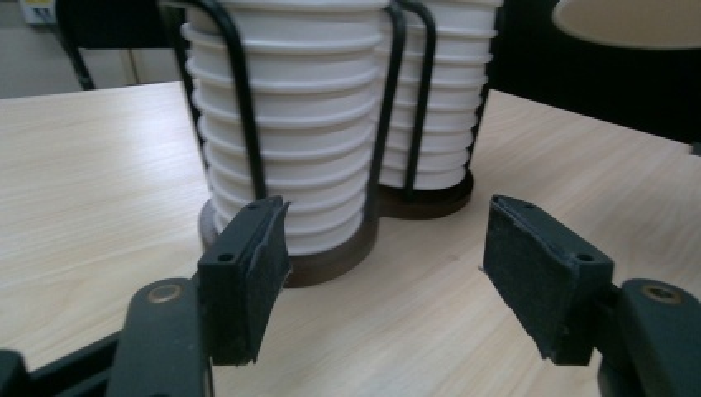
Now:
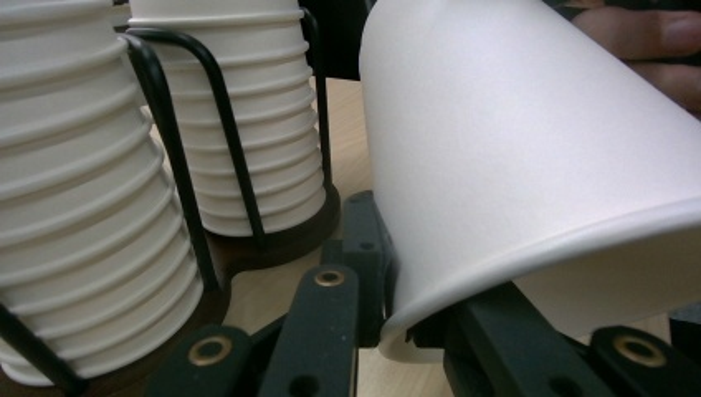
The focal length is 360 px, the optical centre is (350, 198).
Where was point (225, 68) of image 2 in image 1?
[438, 36]
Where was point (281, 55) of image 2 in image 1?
[476, 35]
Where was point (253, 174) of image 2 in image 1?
[424, 133]
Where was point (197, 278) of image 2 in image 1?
[361, 209]
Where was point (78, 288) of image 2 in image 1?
[307, 179]
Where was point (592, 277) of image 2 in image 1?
out of view
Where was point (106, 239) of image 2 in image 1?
[337, 146]
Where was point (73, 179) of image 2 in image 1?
[340, 92]
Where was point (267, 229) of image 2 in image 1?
[415, 185]
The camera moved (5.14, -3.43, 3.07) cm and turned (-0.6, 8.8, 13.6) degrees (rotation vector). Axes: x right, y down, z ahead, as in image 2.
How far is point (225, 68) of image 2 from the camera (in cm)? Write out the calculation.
In image 1: (438, 36)
Lens distortion: small
Corrected for the turn = (438, 36) rotated by (0.6, -8.8, -13.6) degrees = (342, 25)
Disparity in x = 342 − 225 = 117 px
Pixels from centre = 342 − 350 = -8 px
Depth = (focal length × move right − pixels from centre × move ahead) / disparity = (360 × 5.14 − (-8) × 3.07) / 117 = (1850.4 − (-24.56)) / 117 = 1874.96 / 117 = 16.0 cm
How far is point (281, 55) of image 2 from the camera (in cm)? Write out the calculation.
In image 1: (476, 35)
Lens distortion: small
Corrected for the turn = (476, 35) rotated by (0.6, -8.8, -13.6) degrees = (377, 18)
Disparity in x = 377 − 281 = 96 px
Pixels from centre = 377 − 350 = 27 px
Depth = (focal length × move right − pixels from centre × move ahead) / disparity = (360 × 5.14 − 27 × 3.07) / 96 = (1850.4 − 82.89) / 96 = 1767.51 / 96 = 18.4 cm
